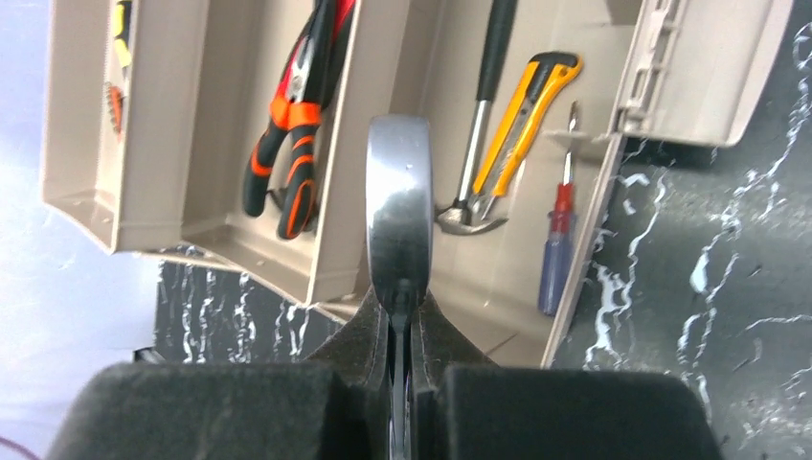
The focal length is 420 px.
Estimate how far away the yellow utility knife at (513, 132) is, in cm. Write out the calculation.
Physical size: about 12.7 cm
Opposite edges: (476, 195), (563, 52)
Apparent size = sqrt((563 - 476)^2 + (195 - 52)^2) = 167 px
Distance = focal length * physical size / apparent size = 420 * 12.7 / 167 = 31.9 cm
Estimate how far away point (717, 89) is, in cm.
19.8
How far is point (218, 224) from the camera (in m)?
0.375
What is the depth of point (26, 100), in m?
0.562
